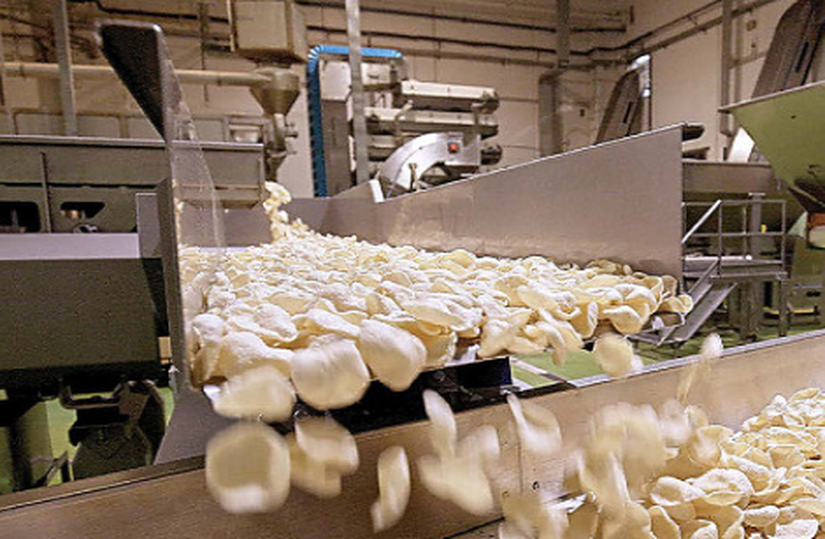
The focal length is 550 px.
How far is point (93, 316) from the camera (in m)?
1.441
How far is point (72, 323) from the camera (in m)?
1.421
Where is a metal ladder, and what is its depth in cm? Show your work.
Location: (720, 265)
Edges: (660, 344), (769, 201)
Span in the image = √((769 - 660)² + (344 - 201)²) = 180 px
Actual span ≈ 112.9 cm
Depth = focal length · actual span / span in the image = 550 · 112.9 / 180 = 345.0 cm
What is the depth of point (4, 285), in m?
1.375
